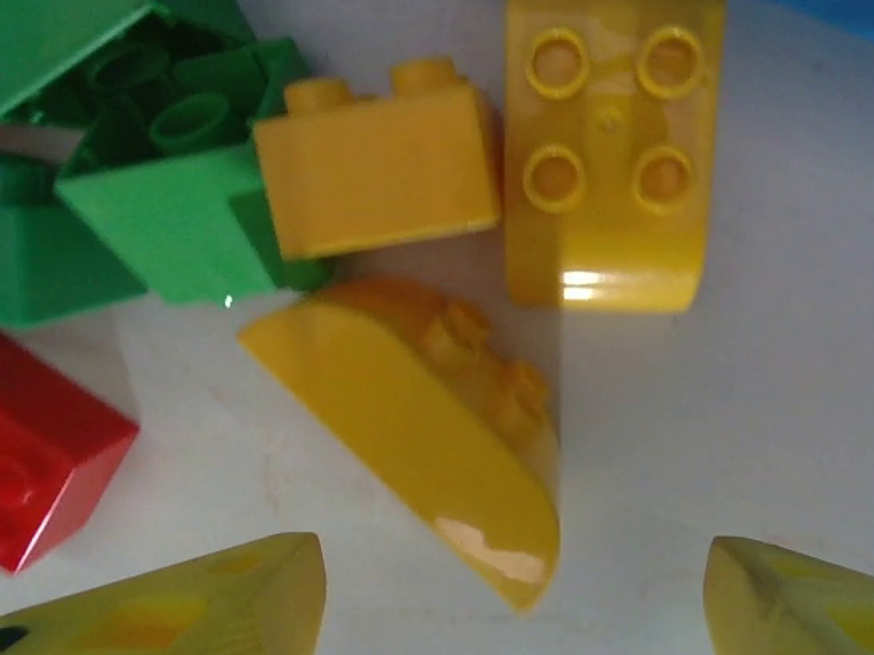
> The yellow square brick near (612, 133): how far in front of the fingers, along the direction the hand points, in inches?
About 1.1 in.
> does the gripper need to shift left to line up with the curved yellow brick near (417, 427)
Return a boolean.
True
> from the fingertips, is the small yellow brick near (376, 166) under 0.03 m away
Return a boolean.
False
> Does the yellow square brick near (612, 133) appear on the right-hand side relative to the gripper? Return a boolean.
True
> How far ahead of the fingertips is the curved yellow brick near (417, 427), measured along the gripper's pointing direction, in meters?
About 0.009 m.
